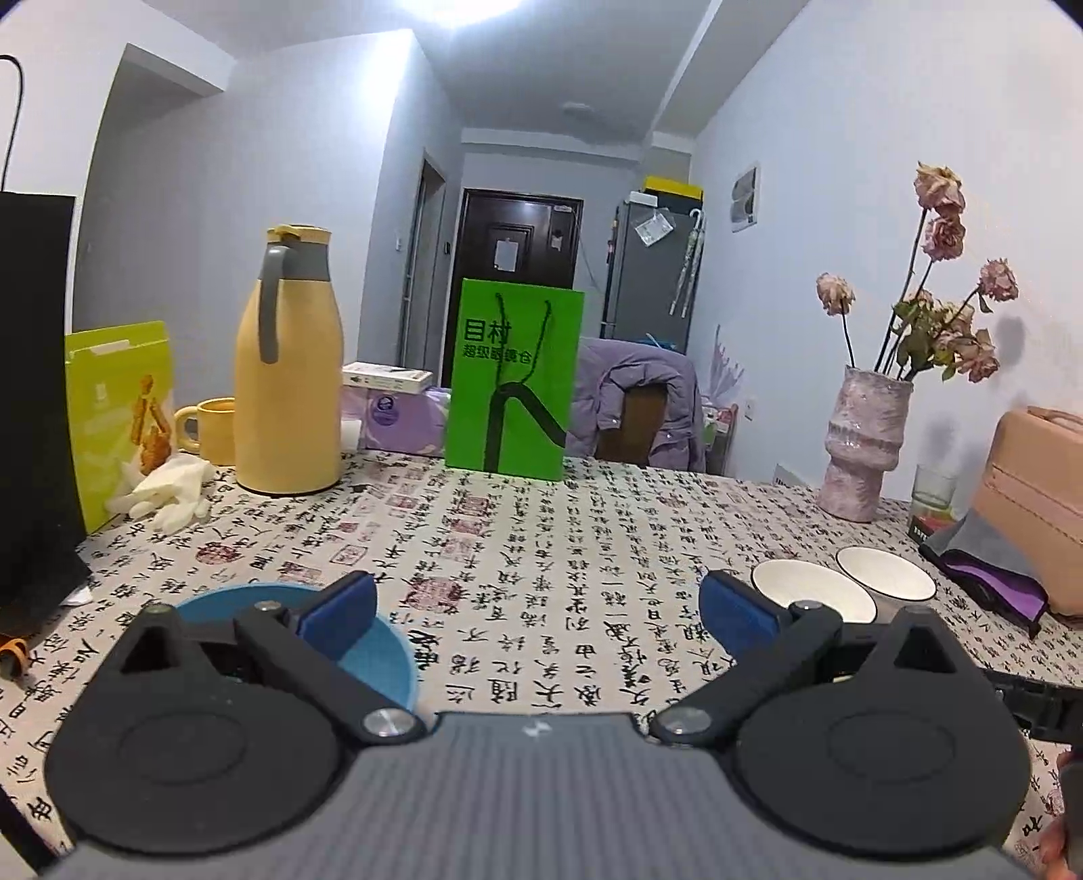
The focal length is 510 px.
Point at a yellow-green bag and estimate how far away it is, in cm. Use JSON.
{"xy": [118, 367], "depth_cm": 40.2}
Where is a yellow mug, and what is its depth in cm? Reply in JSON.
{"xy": [212, 413], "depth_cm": 58.6}
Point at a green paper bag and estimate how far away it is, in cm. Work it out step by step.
Pixel: (516, 337)
Opposite edges: (452, 372), (573, 386)
Span in pixels = sqrt((573 - 452)^2 + (386 - 372)^2) = 122 px
Real span: about 17.2 cm
Distance from the camera = focal length * real span / span in pixels = 510 * 17.2 / 122 = 71.9 cm
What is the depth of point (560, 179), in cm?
460.1
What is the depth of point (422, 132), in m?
3.105
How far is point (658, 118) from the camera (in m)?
3.168
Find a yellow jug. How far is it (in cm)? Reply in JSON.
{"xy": [288, 380], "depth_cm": 51.4}
